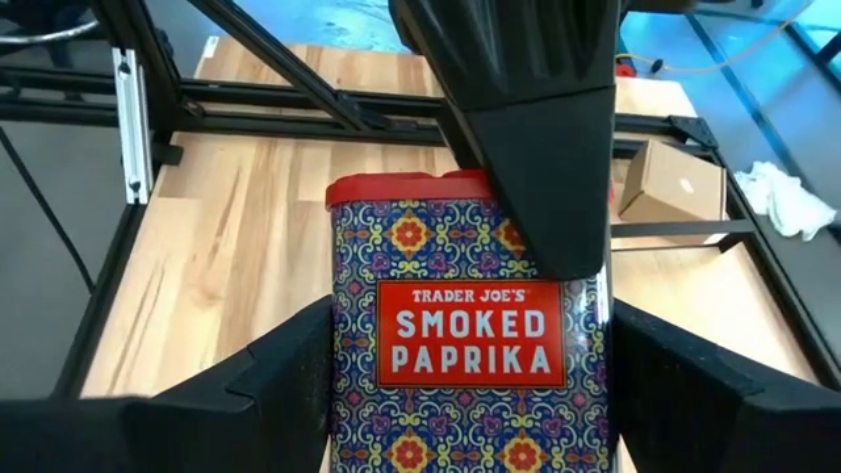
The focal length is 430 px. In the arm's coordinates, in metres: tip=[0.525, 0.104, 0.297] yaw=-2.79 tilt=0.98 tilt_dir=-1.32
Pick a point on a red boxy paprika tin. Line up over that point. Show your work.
Red boxy paprika tin: pixel (471, 343)
Where the gripper would land: (468, 311)
Gap right in the image ≈ -0.006 m
Gap up in the image ≈ -0.018 m
Image right, in the arm's axes = (cos(yaw), sin(yaw)) = (cos(-2.79), sin(-2.79)) = (-0.939, -0.344)
Image up, in the arm's axes = (-sin(yaw), cos(yaw)) = (0.344, -0.939)
Move = gap right * image right + gap up * image up = -0.006 * (-0.939, -0.344) + (-0.018) * (0.344, -0.939) = (-0.001, 0.019) m
Target = tip + move = (0.525, 0.104) + (-0.001, 0.019) = (0.524, 0.123) m
Length of the move = sqrt((-0.001)^2 + 0.019^2) = 0.019 m
Lined up already (within 0.02 m)? 0.019 < 0.02, so yes
